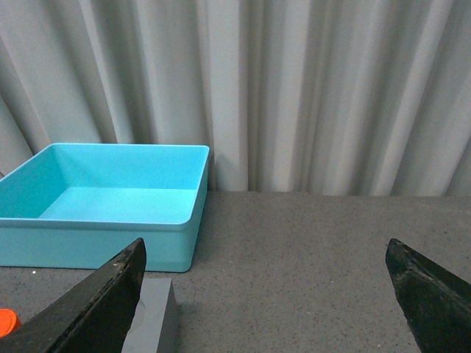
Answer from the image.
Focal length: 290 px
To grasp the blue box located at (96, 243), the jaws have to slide left.
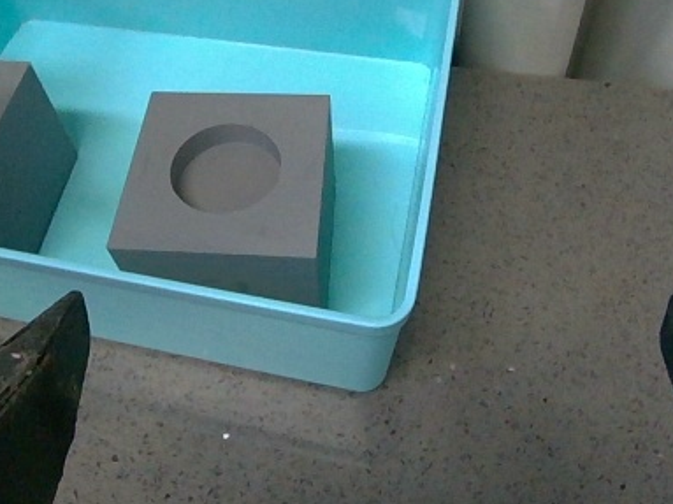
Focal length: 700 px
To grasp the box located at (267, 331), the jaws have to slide left.
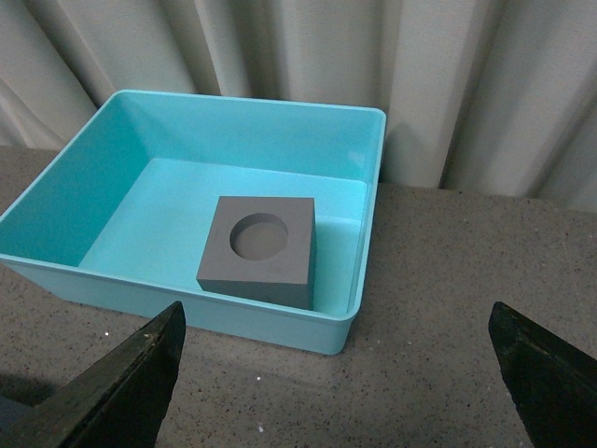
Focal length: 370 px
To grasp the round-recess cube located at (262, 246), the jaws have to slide left.
